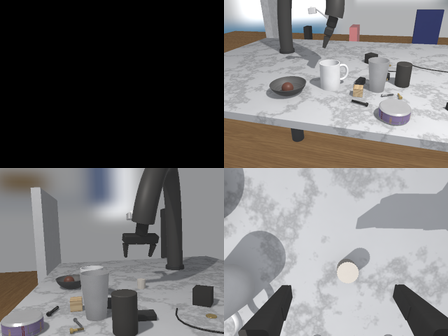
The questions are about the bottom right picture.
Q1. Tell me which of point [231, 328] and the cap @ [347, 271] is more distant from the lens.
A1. Point [231, 328]

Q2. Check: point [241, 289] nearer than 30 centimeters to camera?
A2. Yes

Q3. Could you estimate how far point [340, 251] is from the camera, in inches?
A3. 9.4 inches

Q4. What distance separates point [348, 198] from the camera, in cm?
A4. 23.3 centimeters

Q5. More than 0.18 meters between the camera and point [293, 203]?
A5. Yes

